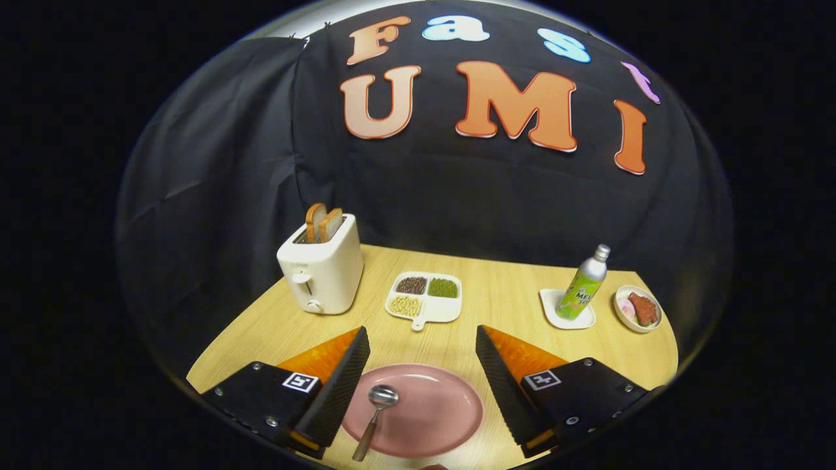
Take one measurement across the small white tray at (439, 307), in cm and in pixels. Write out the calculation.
Real size ≈ 16.5 cm
Opposite edges: (386, 298), (461, 304)
Size in the image = √((461 − 386)² + (304 − 298)²) = 75 px
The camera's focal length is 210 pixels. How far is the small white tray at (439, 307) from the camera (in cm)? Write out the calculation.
Distance = focal length × real size ÷ size in the image = 210 × 16.5 ÷ 75 = 46.2 cm
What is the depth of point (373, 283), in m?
0.528
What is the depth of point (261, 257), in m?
0.717
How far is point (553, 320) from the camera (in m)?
0.371
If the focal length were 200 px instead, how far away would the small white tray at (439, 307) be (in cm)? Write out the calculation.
Distance = focal length × real size ÷ size in the image = 200 × 16.5 ÷ 75 = 44.0 cm
